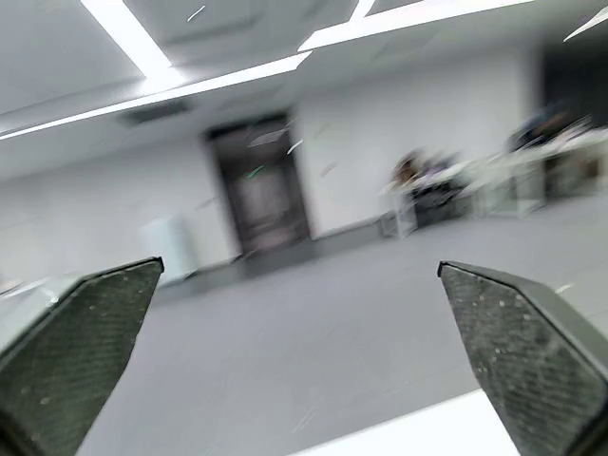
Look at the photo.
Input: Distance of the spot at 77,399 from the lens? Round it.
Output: The distance between the lens and the spot at 77,399 is 6 cm.
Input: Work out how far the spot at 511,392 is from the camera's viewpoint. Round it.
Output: The picture puts the spot at 511,392 at a depth of 7 cm.
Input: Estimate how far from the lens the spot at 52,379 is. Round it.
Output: The spot at 52,379 is at a depth of 6 cm.
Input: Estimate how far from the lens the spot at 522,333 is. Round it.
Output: The spot at 522,333 has a depth from the camera of 6 cm.
